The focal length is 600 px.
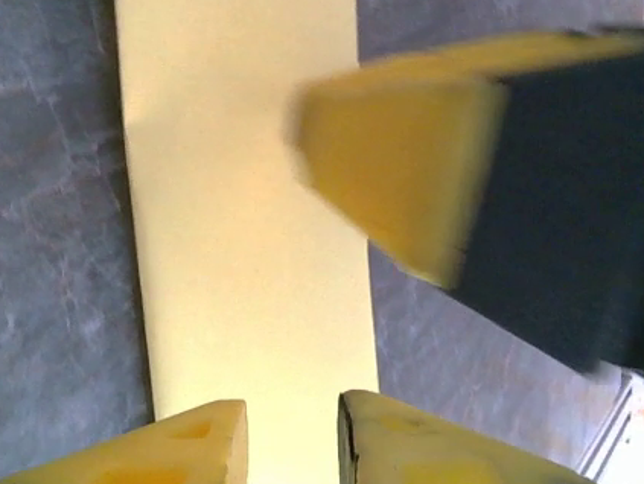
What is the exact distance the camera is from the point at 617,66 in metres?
0.089

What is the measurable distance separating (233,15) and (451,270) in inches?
3.54

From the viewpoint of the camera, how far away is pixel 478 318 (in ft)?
0.998

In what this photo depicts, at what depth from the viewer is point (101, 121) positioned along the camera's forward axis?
0.399 ft

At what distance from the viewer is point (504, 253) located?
0.099m

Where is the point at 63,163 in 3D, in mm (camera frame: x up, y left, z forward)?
(16, 52, 116)

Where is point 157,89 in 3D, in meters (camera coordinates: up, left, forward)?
(0.035, 0.037, 0.132)

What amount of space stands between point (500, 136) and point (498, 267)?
2.2 centimetres

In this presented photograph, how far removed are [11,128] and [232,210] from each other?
0.061 m

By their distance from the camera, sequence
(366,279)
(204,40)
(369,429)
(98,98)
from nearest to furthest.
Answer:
(369,429) → (98,98) → (204,40) → (366,279)

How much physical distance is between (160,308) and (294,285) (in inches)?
1.96

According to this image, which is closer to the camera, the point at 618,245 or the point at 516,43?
the point at 618,245

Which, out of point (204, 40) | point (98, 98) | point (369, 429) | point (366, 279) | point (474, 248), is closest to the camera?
point (369, 429)

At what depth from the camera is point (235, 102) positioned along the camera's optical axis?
0.499ft

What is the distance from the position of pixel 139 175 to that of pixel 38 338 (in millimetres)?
40

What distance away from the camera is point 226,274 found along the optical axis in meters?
0.157

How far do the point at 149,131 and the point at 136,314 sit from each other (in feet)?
0.136

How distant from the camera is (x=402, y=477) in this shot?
2.64 inches

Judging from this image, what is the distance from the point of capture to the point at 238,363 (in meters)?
0.165

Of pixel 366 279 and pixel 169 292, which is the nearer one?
pixel 169 292

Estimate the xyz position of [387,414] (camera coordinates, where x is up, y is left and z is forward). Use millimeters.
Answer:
(-23, -9, 82)

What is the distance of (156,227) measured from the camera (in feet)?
0.448
